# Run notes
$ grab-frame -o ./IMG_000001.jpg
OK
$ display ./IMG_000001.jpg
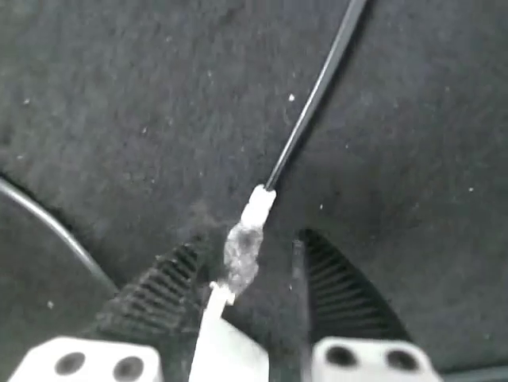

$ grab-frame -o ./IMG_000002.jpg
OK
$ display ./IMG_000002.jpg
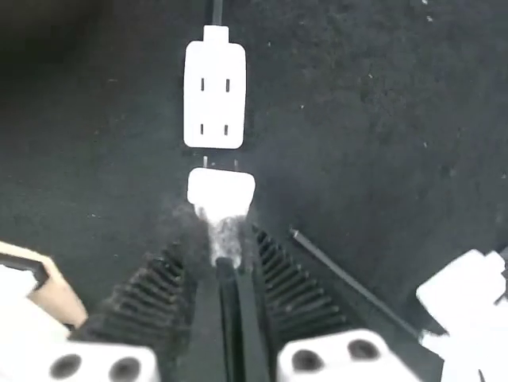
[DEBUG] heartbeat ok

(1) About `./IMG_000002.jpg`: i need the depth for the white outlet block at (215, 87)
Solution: around 17.5 centimeters
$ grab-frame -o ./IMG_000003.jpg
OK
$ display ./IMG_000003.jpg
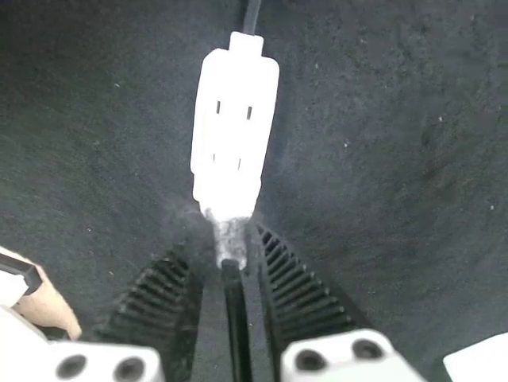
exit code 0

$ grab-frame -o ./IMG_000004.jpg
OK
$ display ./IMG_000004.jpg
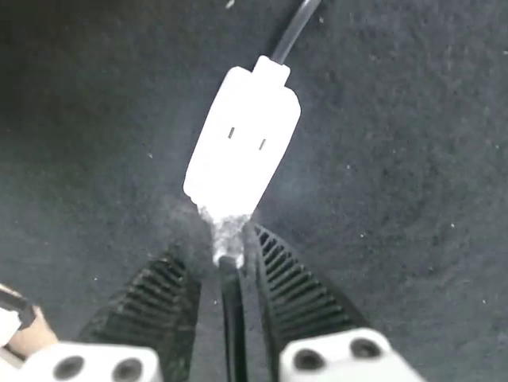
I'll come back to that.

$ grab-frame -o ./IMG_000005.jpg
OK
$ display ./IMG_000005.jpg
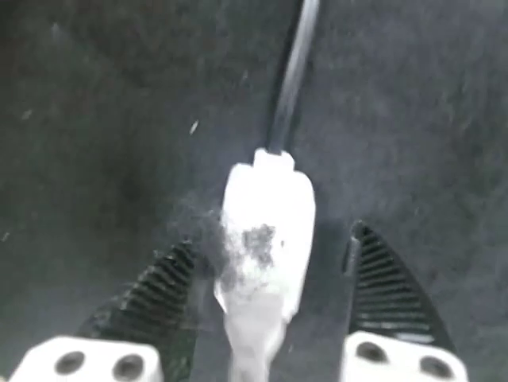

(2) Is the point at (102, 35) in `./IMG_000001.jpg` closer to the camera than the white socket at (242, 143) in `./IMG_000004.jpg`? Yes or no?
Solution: yes
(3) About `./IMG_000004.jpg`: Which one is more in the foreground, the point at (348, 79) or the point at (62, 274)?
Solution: the point at (348, 79)
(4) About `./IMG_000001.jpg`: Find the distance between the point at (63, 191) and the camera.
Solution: around 13.9 centimeters
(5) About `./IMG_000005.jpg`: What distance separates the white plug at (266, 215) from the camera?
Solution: around 12.2 centimeters
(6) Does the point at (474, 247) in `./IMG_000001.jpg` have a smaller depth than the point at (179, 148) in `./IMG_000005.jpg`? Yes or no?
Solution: no
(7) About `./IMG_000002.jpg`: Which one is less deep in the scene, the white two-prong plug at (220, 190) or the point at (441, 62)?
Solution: the white two-prong plug at (220, 190)
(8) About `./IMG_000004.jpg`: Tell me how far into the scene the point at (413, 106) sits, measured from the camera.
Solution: around 13.8 centimeters
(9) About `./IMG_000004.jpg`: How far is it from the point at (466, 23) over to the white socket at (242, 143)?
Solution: around 8.7 centimeters
